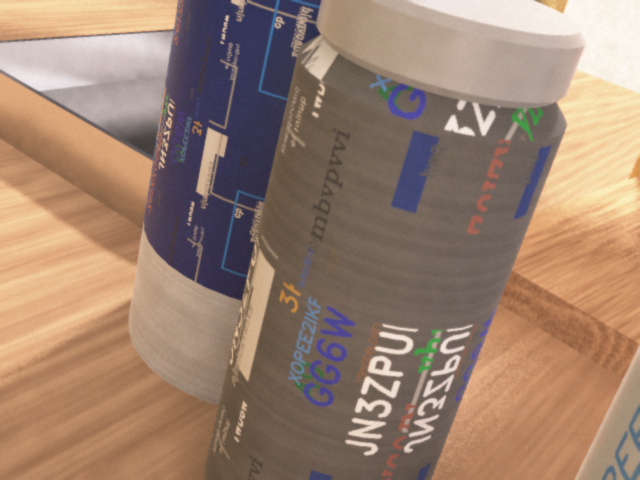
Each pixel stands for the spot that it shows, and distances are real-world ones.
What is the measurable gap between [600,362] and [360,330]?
0.664 feet

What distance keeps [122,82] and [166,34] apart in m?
0.042

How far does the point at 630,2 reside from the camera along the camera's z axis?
466.5cm

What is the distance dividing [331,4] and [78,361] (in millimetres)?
158

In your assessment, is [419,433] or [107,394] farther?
[107,394]

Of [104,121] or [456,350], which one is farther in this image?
[104,121]

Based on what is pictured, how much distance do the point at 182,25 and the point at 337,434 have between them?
12.3 centimetres

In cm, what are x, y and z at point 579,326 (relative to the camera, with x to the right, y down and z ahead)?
(10.8, 3.6, 35.5)

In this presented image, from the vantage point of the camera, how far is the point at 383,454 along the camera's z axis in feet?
0.654

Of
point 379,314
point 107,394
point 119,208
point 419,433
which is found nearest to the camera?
point 379,314

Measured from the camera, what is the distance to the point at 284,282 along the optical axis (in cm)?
18.9

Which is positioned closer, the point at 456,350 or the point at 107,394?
the point at 456,350

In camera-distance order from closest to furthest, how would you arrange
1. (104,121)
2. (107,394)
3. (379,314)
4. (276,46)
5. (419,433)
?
1. (379,314)
2. (419,433)
3. (276,46)
4. (107,394)
5. (104,121)

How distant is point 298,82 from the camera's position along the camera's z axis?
0.592 feet

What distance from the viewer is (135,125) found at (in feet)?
1.493

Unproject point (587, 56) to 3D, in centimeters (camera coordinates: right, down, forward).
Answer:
(155.6, -106.8, 497.5)

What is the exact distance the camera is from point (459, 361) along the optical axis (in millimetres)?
195

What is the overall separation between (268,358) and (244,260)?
57mm

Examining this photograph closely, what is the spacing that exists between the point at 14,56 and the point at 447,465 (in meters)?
0.311

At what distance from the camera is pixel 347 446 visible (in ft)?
0.646

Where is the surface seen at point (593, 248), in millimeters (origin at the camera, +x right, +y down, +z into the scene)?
(133, 4, 414)

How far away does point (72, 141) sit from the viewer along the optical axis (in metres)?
0.377

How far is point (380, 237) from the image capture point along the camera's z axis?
0.173 meters
